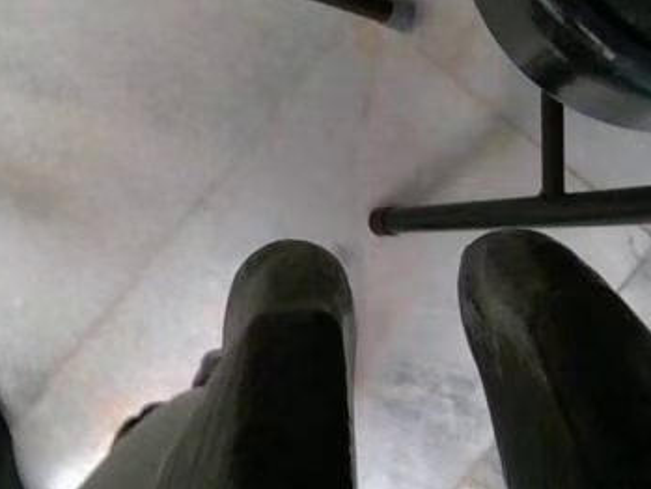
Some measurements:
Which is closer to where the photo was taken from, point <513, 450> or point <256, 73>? point <513, 450>
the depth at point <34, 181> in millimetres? 636
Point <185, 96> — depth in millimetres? 632
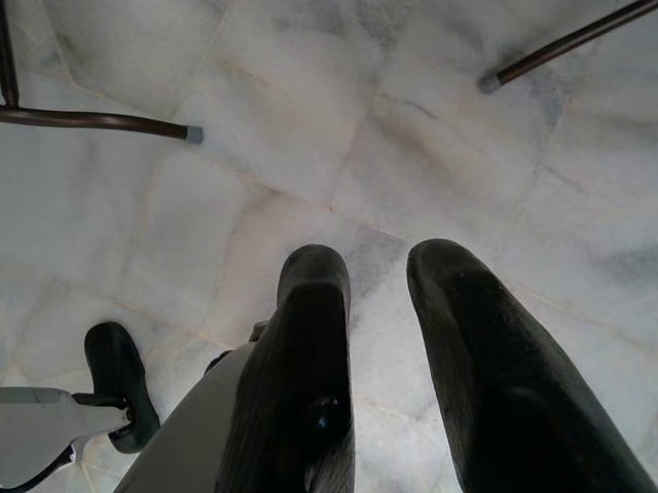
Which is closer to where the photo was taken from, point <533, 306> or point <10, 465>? point <10, 465>
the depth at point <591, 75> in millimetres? 657
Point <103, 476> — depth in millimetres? 619
